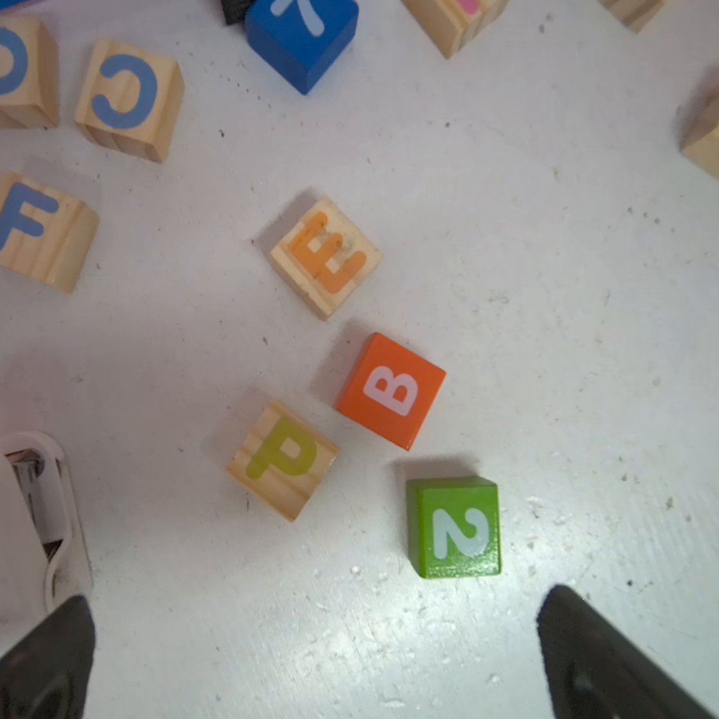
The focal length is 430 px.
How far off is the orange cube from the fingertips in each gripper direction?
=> 3.4cm right, then 1.7cm up, then 7.4cm forward
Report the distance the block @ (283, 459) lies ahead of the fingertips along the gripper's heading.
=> 6.0cm
